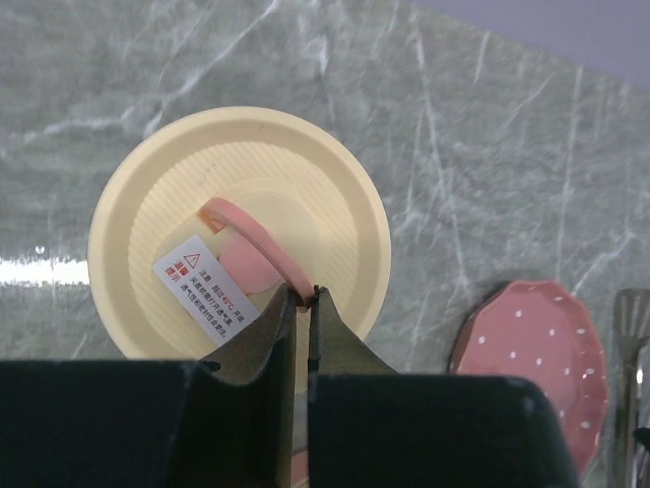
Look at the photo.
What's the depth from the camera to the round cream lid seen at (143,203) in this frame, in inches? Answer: 5.7 inches
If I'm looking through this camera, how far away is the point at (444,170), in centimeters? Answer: 35.5 centimeters
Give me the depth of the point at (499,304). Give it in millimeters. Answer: 355 millimeters
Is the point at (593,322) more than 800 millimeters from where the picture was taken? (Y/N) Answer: N
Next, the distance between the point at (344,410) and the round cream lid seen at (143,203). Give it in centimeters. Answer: 13.6 centimeters
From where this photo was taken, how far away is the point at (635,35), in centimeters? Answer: 41.2 centimeters
